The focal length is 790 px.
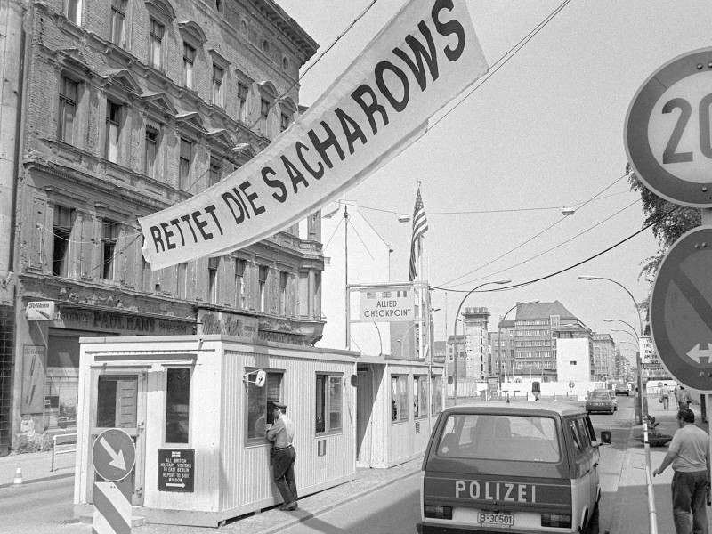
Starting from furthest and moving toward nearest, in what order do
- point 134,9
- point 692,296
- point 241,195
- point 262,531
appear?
point 134,9 > point 262,531 > point 241,195 > point 692,296

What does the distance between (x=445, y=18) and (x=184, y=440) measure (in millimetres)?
8114

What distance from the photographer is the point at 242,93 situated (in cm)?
3866

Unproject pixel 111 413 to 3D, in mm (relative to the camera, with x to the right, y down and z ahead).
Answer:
(-3835, 2298, 12477)

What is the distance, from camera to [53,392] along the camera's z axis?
81.8 ft

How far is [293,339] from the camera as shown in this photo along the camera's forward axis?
1660 inches

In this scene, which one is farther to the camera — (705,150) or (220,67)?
(220,67)

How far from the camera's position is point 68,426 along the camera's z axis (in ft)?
84.2

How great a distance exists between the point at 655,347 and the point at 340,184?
4088mm

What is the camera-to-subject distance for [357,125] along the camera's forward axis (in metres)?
6.62

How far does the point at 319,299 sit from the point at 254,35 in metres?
14.6

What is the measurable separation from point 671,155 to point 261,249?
36.3 m

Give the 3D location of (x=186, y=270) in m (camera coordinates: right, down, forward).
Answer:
(-6.99, 0.13, 32.78)

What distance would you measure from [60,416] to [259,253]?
15406mm

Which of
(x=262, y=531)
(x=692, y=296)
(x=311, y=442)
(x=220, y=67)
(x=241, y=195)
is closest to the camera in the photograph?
(x=692, y=296)

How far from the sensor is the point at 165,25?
32.0 metres

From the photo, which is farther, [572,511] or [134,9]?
[134,9]

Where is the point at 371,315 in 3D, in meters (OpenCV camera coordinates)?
(0.56, 1.74, 28.58)

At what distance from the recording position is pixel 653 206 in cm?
2438

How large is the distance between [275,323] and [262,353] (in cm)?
2719

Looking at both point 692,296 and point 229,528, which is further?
point 229,528

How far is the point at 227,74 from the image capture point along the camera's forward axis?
3691 centimetres

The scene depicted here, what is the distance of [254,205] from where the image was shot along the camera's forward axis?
25.9 ft
